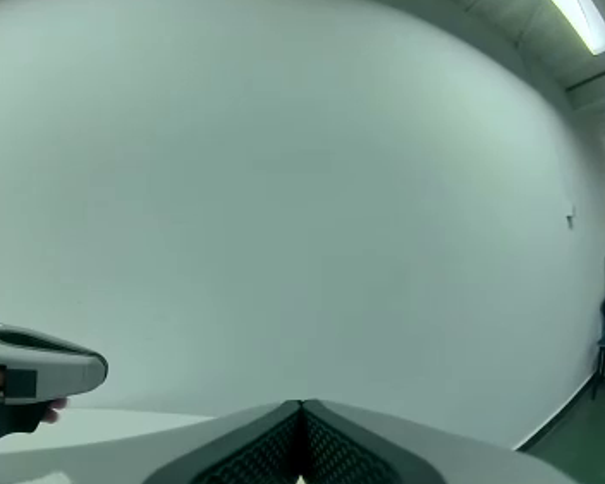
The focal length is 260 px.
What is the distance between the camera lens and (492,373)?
77.8cm

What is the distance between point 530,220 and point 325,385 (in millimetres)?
1161

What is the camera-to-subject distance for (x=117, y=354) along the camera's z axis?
0.463m

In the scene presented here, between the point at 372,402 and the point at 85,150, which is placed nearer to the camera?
the point at 85,150

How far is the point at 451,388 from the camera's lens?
70.6 centimetres

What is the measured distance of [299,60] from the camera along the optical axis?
0.730 m

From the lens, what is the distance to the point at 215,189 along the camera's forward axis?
594 millimetres

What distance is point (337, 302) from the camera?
0.635m

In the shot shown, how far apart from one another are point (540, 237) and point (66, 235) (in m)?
1.738

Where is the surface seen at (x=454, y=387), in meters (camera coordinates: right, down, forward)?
(0.514, 0.474, 0.712)

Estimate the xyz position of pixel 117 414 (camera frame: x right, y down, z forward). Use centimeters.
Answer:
(-40.8, 36.1, 42.1)

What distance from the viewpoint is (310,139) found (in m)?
0.690

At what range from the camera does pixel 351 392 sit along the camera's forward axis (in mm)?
603

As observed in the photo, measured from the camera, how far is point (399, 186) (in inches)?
29.71

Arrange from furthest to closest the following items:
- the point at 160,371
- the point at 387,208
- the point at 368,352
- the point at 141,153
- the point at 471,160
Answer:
the point at 471,160, the point at 387,208, the point at 368,352, the point at 141,153, the point at 160,371

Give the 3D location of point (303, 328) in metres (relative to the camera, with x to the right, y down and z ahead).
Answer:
(0.002, 0.206, 0.597)

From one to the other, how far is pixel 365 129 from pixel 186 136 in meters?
0.495

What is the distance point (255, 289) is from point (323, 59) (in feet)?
2.406

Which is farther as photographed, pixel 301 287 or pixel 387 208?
pixel 387 208

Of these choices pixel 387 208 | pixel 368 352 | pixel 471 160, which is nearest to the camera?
pixel 368 352

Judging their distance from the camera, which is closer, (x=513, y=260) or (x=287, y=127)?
(x=287, y=127)

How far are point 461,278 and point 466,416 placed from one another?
1.668ft

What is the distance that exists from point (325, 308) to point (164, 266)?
387mm
